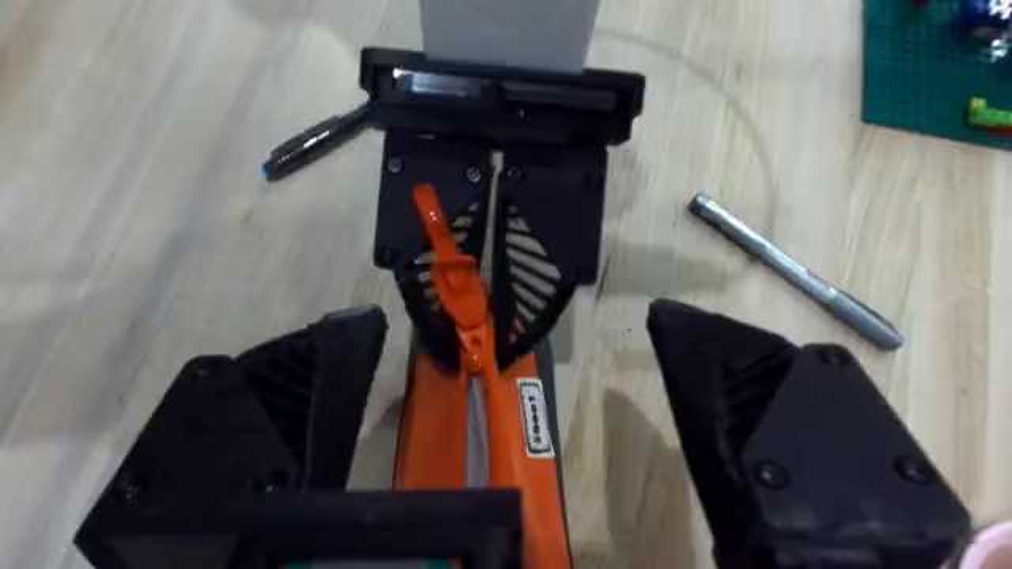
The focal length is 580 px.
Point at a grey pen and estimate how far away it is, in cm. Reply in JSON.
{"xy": [794, 271], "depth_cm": 33.8}
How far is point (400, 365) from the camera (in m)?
0.319
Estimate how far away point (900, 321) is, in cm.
34.0
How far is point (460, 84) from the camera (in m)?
0.201
